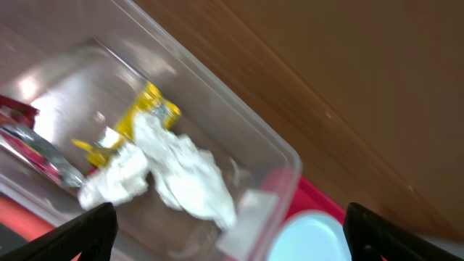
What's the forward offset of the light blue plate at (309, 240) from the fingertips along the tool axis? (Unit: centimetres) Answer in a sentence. Along the tool axis, the light blue plate at (309, 240) sits beyond the tool tip by 18.0 centimeters.
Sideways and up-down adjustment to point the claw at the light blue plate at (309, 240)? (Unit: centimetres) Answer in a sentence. To aim the arm at the light blue plate at (309, 240), jog it 12.0 centimeters right and 23.9 centimeters down.
